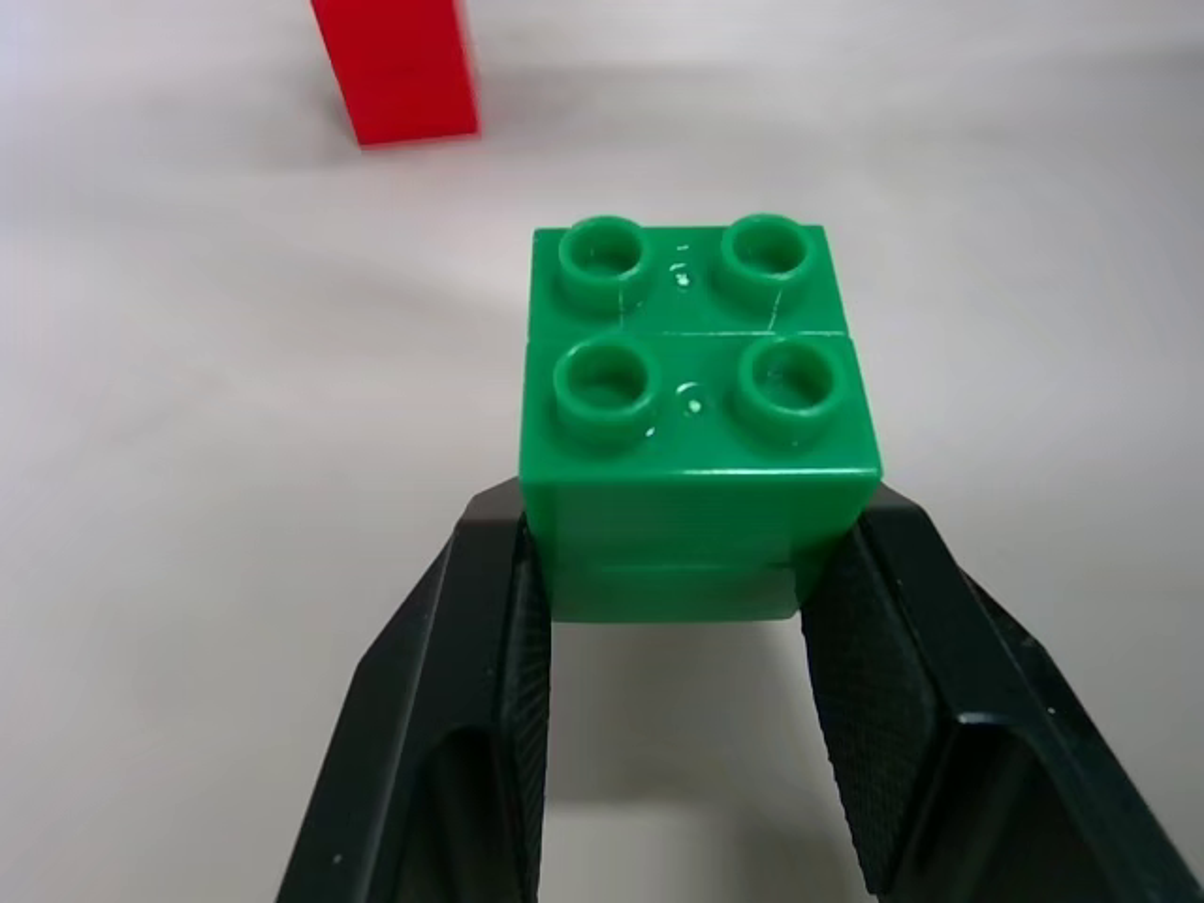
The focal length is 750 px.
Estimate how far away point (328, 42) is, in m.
0.161
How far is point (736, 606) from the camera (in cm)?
8.4
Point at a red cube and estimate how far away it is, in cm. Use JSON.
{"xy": [397, 70], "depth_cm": 16.7}
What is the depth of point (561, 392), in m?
0.067
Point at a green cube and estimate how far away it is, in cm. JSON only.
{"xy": [698, 424], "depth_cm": 7.0}
